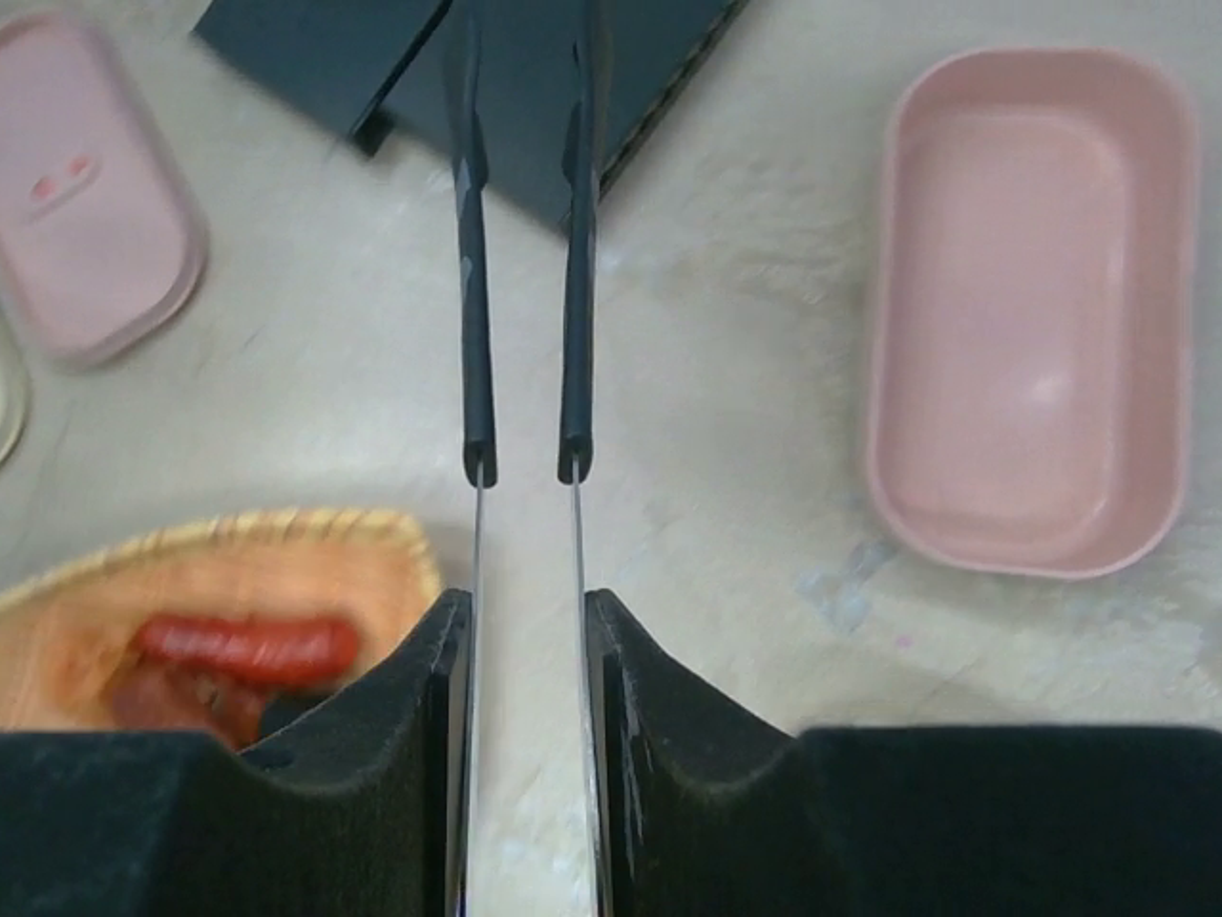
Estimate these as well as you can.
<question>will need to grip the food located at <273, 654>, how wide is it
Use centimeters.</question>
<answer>Somewhere near 2.5 centimeters.</answer>
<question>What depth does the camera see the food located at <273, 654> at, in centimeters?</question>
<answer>Somewhere near 33.4 centimeters.</answer>
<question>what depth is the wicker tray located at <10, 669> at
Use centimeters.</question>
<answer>Its depth is about 34.8 centimeters.</answer>
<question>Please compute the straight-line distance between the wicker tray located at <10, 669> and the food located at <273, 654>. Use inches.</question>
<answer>Around 4.7 inches.</answer>
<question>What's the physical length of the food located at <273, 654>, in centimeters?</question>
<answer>I'd say 9.4 centimeters.</answer>
